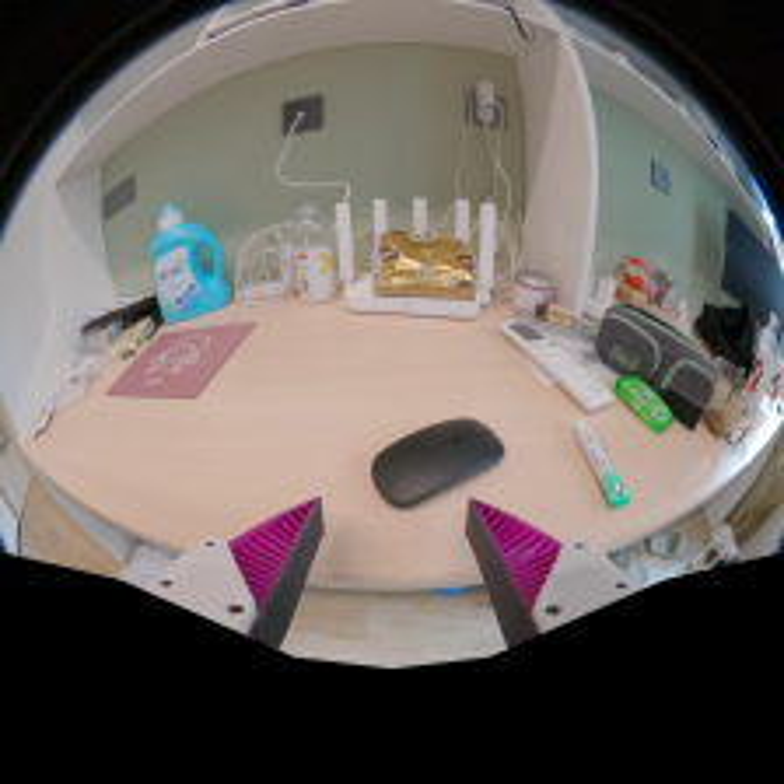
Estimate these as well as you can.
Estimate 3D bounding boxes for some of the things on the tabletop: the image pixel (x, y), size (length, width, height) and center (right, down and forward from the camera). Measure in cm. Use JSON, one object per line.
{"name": "black computer mouse", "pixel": [421, 463], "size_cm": [10.3, 5.2, 2.3], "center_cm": [3.6, 5.6, 24.1]}
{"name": "white green tube", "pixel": [589, 442], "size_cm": [9.4, 2.5, 1.7], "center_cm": [18.7, 6.6, 22.5]}

